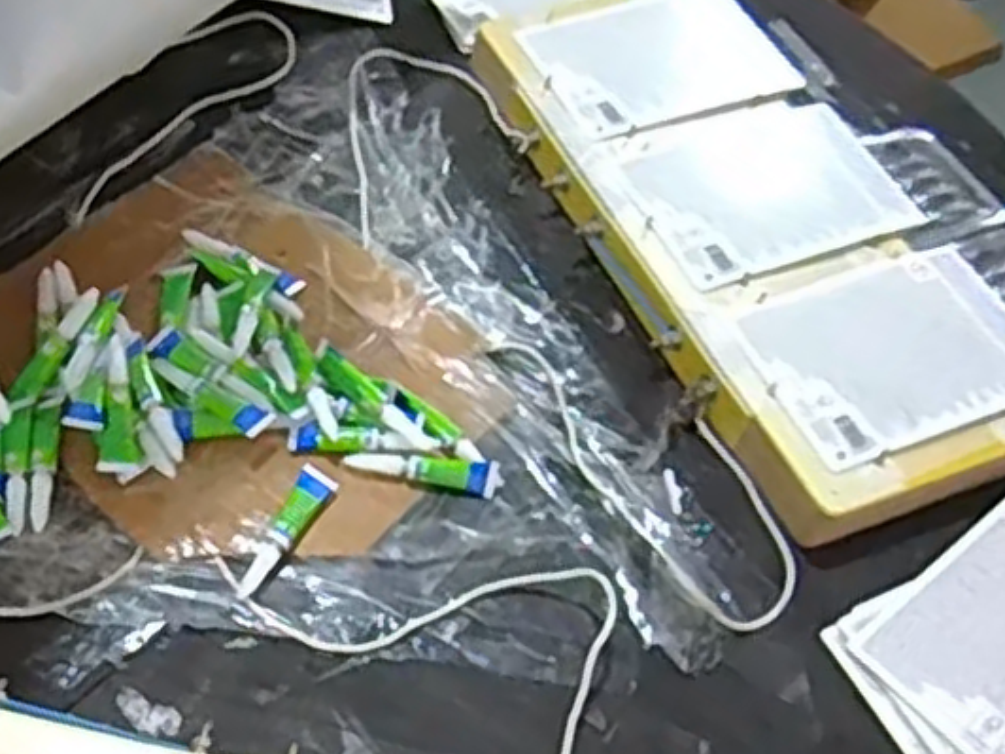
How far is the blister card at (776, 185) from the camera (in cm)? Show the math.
Opposite edges: (588, 168), (924, 220)
Actual size ≈ 21.6 cm
Apparent size = √((924 − 588)² + (220 − 168)²) = 340 px
Focal length ≈ 1180 px
Distance from the camera = focal length × actual size ÷ apparent size = 1180 × 21.6 ÷ 340 = 75.0 cm
